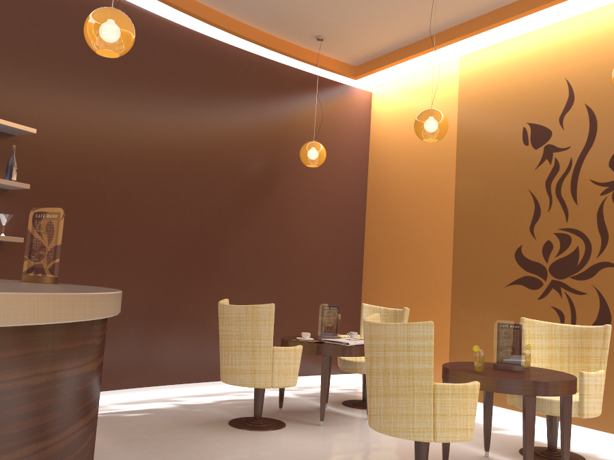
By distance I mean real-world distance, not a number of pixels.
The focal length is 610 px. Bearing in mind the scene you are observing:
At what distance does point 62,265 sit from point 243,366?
186 centimetres

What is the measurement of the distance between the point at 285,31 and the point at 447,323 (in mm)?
3714

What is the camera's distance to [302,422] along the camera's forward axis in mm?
5276

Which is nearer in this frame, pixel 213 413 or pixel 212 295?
pixel 213 413

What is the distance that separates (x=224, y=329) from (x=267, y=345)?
406 mm

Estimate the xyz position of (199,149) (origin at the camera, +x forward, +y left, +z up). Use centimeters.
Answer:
(645, 114, 86)

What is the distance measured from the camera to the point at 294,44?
712 centimetres

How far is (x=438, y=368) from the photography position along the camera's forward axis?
664cm

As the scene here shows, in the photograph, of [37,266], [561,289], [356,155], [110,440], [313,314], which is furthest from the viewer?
[356,155]

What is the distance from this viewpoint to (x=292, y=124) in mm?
7290

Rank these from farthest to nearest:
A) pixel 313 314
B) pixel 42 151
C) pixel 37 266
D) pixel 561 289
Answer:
pixel 313 314
pixel 561 289
pixel 42 151
pixel 37 266

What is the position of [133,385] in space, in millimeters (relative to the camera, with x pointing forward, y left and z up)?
(5866, 1656, -1483)

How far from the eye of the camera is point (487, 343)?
20.1 ft

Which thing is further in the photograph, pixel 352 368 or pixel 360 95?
pixel 360 95

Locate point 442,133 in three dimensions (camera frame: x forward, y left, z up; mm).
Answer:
(5190, -1175, 835)

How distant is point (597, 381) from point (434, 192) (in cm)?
309

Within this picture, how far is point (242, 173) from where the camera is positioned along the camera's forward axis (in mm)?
6814

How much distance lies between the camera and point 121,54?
3.71 metres

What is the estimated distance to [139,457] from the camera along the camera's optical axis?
13.1 feet

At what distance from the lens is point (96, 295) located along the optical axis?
227 cm

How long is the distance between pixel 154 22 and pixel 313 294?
3.53m

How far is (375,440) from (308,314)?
2686 millimetres

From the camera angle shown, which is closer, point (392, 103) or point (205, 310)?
point (205, 310)
